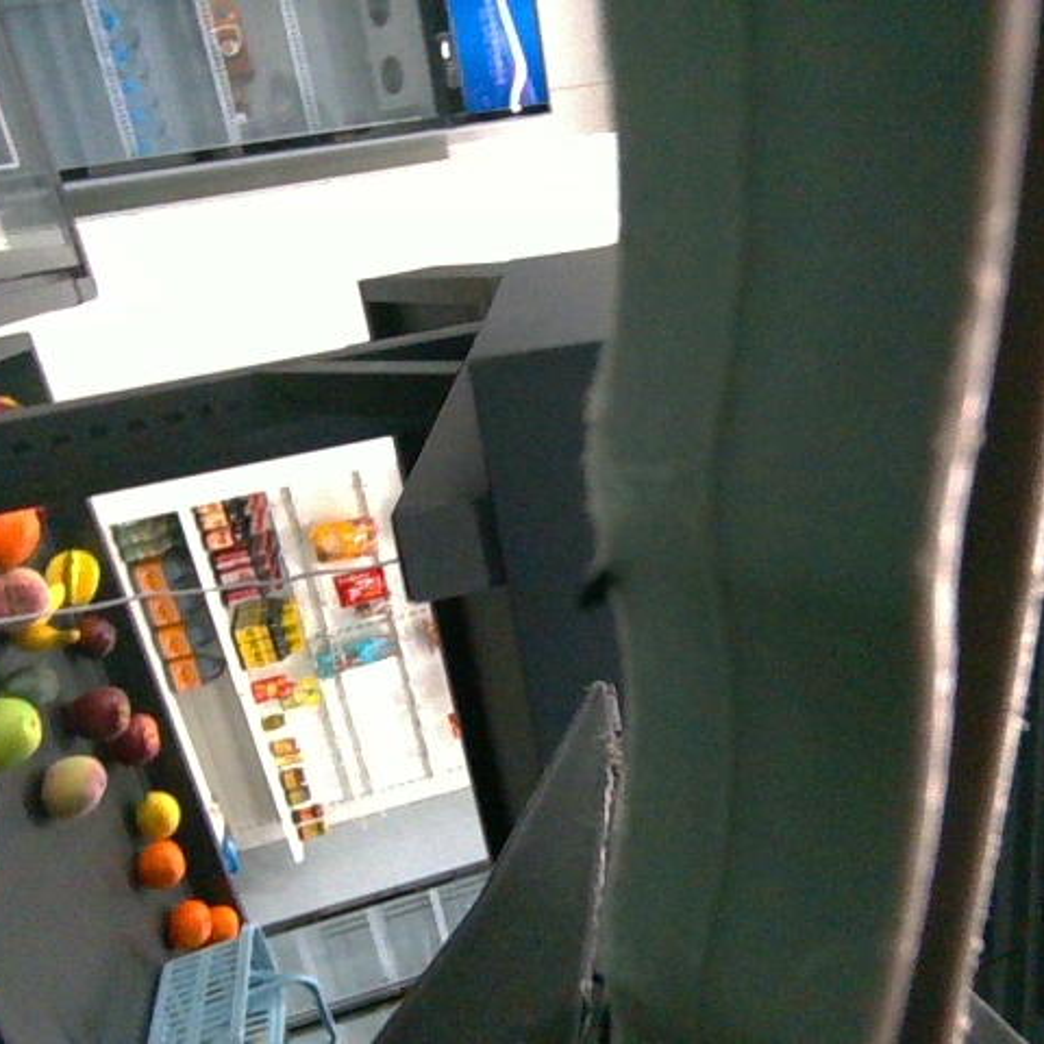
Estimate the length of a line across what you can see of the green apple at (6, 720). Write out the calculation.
True size ≈ 8.2 cm
Endpoints: (0, 696), (18, 765)
Apparent size = sqrt((18 - 0)^2 + (765 - 696)^2) = 71 px
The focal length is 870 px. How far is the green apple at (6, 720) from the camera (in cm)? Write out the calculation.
Depth = focal length * true size / apparent size = 870 * 8.2 / 71 = 100.5 cm
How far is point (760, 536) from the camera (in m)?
0.055
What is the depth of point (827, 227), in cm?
5.0
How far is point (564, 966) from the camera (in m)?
0.066
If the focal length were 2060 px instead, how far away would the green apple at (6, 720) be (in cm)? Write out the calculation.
Depth = focal length * true size / apparent size = 2060 * 8.2 / 71 = 237.9 cm
